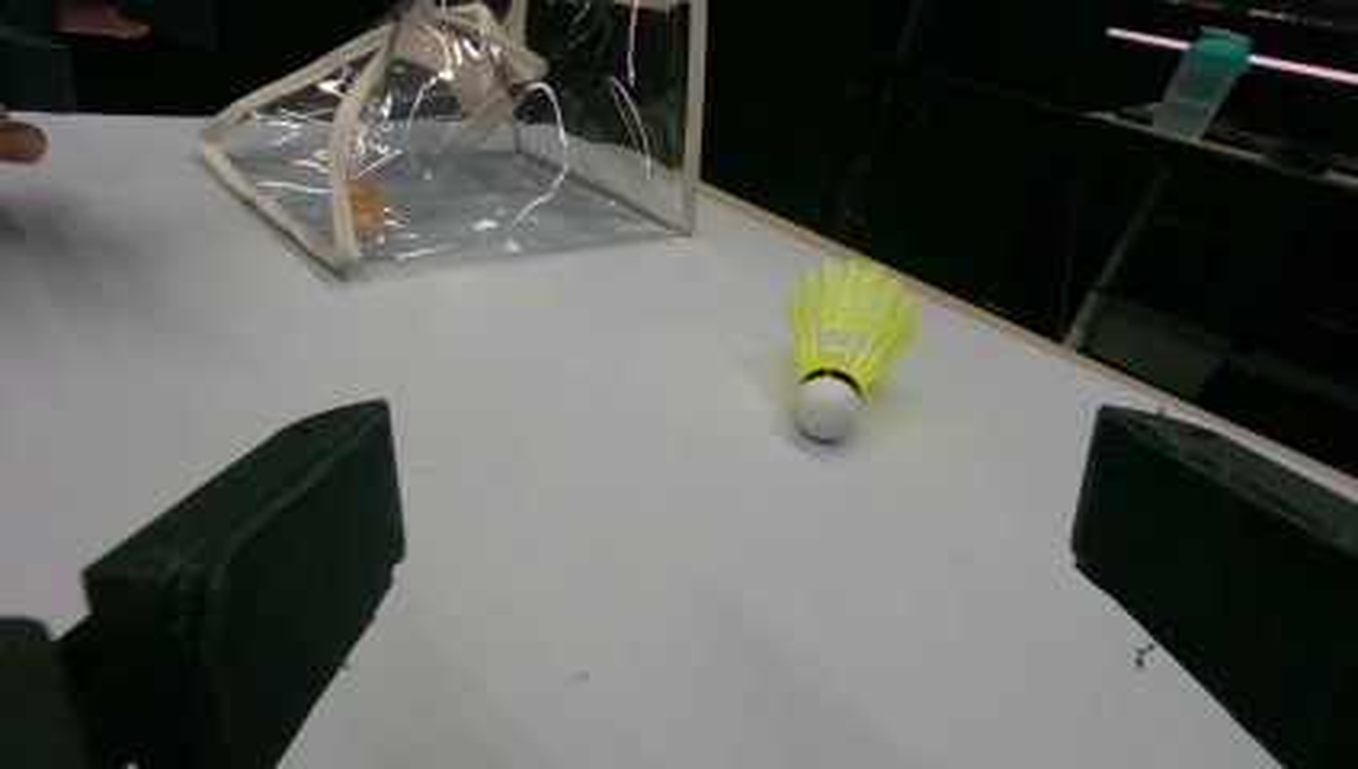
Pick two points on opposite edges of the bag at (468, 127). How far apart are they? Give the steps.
True size ≈ 31.6 cm
Edges: (203, 148), (698, 109)
Size in the image = sqrt((698 - 203)^2 + (148 - 109)^2) = 497 px
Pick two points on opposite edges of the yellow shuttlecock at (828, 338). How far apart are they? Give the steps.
True size ≈ 5.5 cm
Edges: (786, 308), (878, 373)
Size in the image = sqrt((878 - 786)^2 + (373 - 308)^2) = 113 px
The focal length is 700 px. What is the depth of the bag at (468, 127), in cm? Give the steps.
Depth = focal length * true size / size in the image = 700 * 31.6 / 497 = 44.5 cm
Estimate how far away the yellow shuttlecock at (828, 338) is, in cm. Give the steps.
Depth = focal length * true size / size in the image = 700 * 5.5 / 113 = 34.1 cm
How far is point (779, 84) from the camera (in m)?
1.83
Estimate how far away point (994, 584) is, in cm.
24.6
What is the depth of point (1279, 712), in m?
0.07
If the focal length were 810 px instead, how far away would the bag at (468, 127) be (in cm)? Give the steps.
Depth = focal length * true size / size in the image = 810 * 31.6 / 497 = 51.5 cm
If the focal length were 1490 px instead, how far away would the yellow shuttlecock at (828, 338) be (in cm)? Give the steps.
Depth = focal length * true size / size in the image = 1490 * 5.5 / 113 = 72.5 cm
